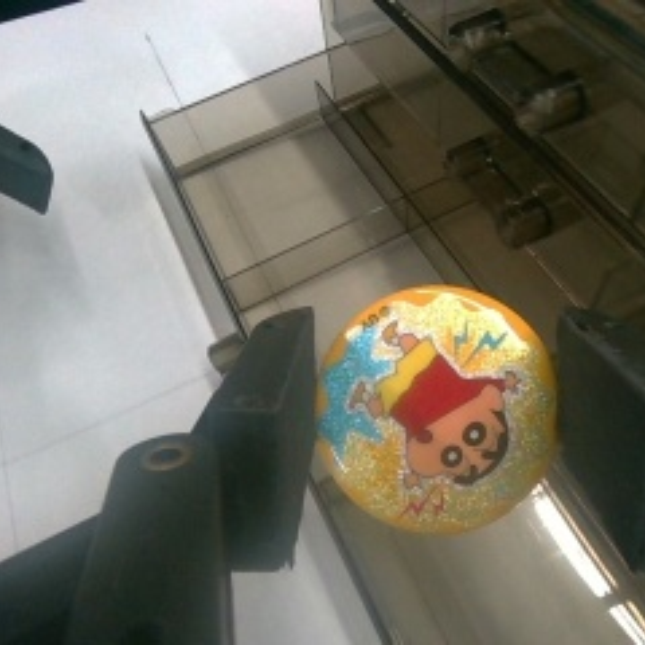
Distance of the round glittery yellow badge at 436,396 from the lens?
8.6 centimeters
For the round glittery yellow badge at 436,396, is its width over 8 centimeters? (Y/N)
N
